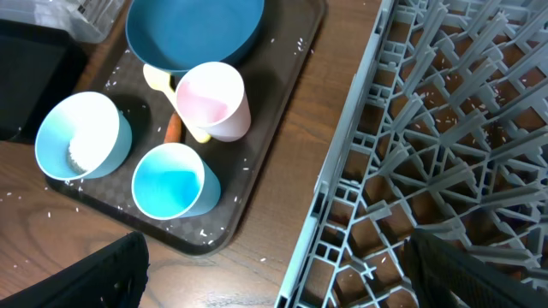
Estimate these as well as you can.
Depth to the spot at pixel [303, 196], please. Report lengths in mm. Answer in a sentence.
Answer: The spot at pixel [303, 196] has a depth from the camera of 335 mm.
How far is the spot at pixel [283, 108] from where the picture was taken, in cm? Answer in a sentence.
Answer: The spot at pixel [283, 108] lies at roughly 36.5 cm from the camera.
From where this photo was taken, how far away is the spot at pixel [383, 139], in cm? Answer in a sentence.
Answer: The distance from the camera to the spot at pixel [383, 139] is 32.8 cm.
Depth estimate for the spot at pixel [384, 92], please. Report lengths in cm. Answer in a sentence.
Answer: From the lens, the spot at pixel [384, 92] is about 34.3 cm away.
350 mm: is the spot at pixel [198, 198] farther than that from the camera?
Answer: No
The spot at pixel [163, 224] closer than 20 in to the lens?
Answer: Yes
